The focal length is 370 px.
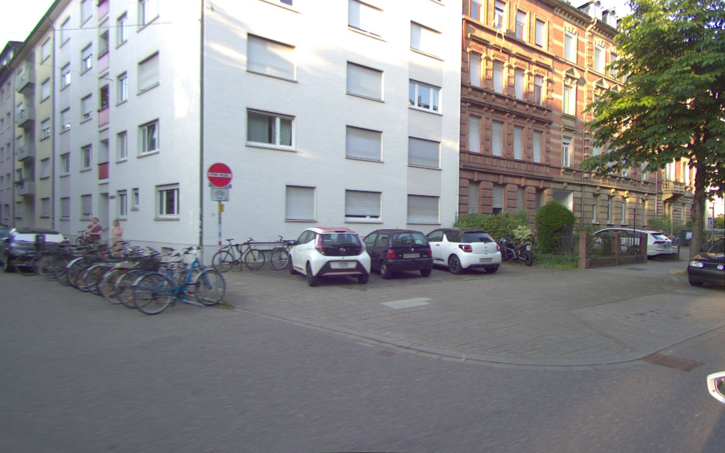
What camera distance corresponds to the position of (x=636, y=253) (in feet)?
54.8

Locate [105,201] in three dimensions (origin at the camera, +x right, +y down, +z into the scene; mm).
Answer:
(-14462, -1481, 20657)

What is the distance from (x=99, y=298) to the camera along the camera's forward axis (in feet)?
25.2

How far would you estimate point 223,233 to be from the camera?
1390 centimetres

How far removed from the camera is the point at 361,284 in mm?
9395

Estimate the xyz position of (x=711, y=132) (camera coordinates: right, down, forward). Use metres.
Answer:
(10.55, -2.83, 11.33)

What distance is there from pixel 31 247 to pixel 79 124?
13.7m

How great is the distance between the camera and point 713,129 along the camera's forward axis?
1104 centimetres

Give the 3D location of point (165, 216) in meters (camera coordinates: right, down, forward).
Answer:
(-8.17, -0.51, 15.23)

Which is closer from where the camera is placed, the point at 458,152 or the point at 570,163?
the point at 458,152

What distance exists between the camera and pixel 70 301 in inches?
292

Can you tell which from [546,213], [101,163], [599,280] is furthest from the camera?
[101,163]

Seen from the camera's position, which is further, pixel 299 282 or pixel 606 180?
pixel 606 180

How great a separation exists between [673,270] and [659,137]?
4.49 metres

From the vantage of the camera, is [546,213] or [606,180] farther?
[606,180]

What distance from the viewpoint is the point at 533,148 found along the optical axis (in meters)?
24.1

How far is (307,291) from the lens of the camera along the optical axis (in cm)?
861

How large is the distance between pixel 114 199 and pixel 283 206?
997 centimetres

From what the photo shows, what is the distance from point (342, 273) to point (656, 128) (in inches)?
412

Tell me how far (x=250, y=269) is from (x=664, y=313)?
34.8 feet

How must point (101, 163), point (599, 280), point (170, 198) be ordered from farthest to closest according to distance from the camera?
point (101, 163)
point (170, 198)
point (599, 280)

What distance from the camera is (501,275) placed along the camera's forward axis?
1149 centimetres

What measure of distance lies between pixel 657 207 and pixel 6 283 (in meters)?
42.9
